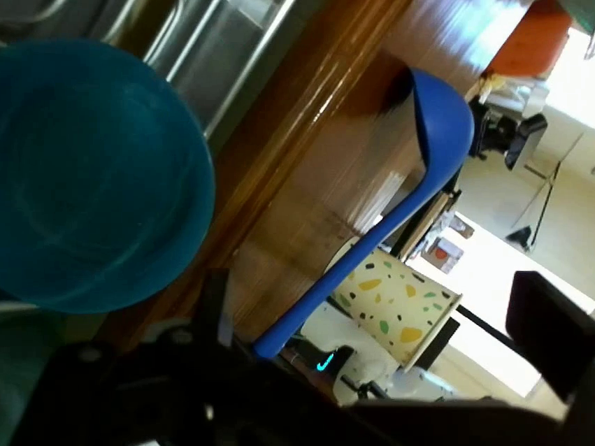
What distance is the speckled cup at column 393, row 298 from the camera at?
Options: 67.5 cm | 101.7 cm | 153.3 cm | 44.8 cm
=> 44.8 cm
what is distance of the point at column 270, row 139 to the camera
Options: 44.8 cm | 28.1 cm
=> 28.1 cm
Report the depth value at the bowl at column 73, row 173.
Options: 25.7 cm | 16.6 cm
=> 25.7 cm
